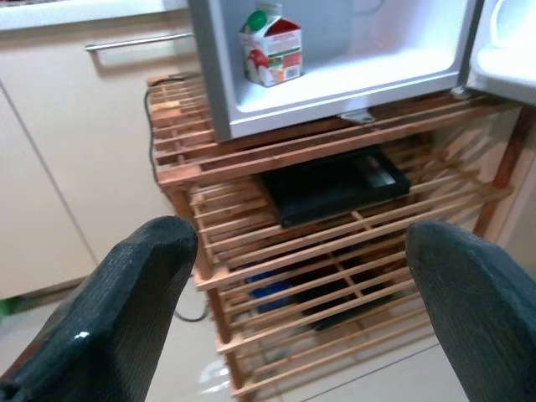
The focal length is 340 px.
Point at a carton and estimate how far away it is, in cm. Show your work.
Position in the image: (270, 38)
Endpoints: (241, 45), (301, 43)
Span in the image = sqrt((301 - 241)**2 + (45 - 43)**2) = 60 px
True span ~ 8.9 cm
Distance = focal length * true span / span in the image = 340 * 8.9 / 60 = 50.4 cm
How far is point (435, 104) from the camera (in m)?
0.514
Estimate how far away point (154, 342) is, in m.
0.077
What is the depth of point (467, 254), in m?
0.074
